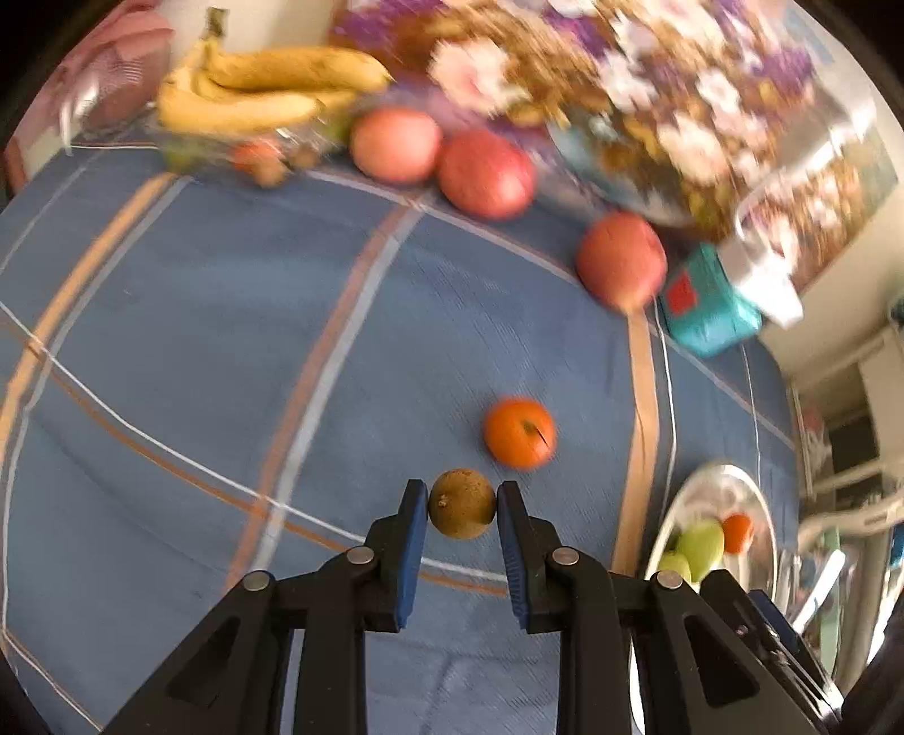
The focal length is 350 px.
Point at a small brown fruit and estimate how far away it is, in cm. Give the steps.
Pixel: (463, 498)
Opposite edges: (462, 468), (462, 539)
Size in the image = 539 - 468 = 71 px
Real size ≈ 2.6 cm
Distance from the camera = focal length * real size / size in the image = 350 * 2.6 / 71 = 12.8 cm
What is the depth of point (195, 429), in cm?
13.8
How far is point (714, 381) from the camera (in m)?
0.294
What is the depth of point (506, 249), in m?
0.247
